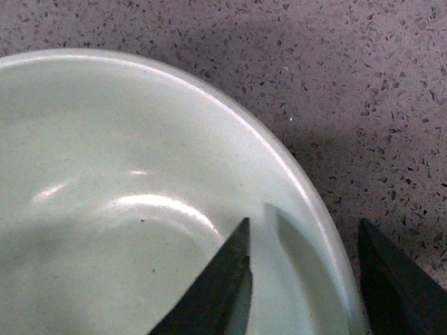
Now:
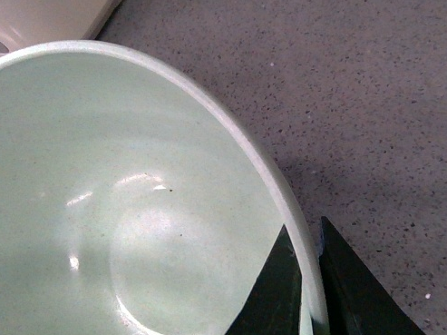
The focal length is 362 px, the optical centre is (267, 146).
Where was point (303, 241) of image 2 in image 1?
on the gripper
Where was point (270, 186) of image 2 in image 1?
moved
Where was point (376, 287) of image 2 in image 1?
on the gripper
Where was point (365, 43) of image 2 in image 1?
out of view
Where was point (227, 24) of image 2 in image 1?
out of view
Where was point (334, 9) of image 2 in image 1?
out of view
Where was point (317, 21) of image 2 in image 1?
out of view
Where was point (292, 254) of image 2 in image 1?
on the gripper
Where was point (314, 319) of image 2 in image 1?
on the gripper
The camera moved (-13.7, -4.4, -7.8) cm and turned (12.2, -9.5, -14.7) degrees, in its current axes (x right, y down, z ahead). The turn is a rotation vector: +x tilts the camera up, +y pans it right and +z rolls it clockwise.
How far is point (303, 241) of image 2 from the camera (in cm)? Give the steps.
Match in image 1: it moves with the camera, so can't triangulate
Depth ≈ 8.2 cm
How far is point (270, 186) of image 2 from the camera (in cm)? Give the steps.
Match in image 1: it moved, so can't triangulate
Depth ≈ 7.8 cm
